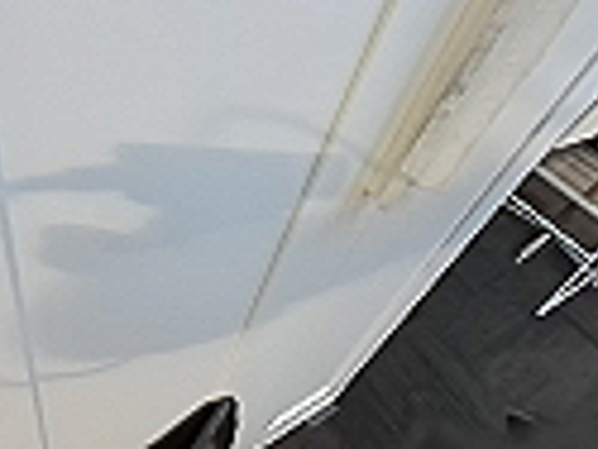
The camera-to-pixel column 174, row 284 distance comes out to 33.7 centimetres.
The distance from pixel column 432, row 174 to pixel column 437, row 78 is 10.4 centimetres.
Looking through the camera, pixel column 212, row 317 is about 41.8 centimetres away.
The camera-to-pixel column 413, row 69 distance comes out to 32.3 centimetres.
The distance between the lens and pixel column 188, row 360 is 45.3 centimetres.
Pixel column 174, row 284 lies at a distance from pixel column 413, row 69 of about 24.5 centimetres.
